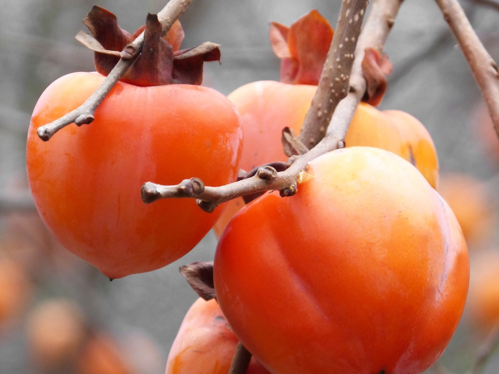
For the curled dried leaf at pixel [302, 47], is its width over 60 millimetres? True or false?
false
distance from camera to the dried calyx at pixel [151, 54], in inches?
approximately 11 inches
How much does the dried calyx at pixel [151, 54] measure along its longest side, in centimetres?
approximately 5 centimetres
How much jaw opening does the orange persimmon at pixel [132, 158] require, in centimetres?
approximately 8 centimetres
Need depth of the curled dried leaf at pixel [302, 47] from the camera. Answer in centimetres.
approximately 36 centimetres
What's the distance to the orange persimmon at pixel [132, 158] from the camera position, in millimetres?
approximately 258 millimetres
